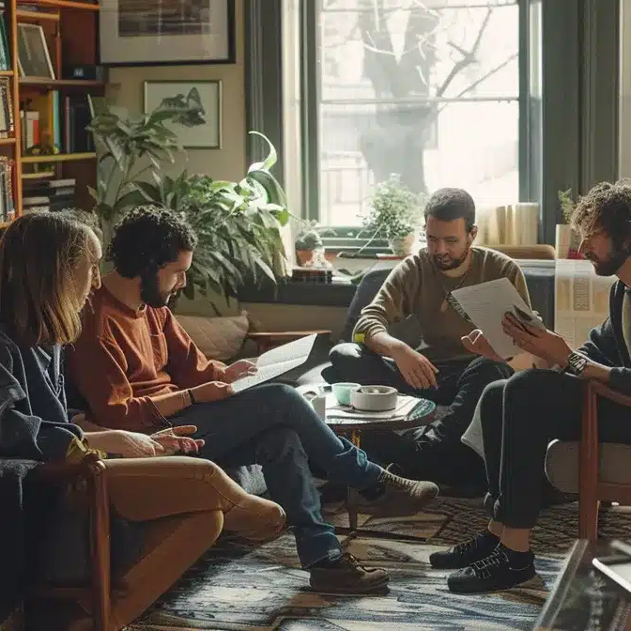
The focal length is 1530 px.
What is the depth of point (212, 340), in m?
5.746
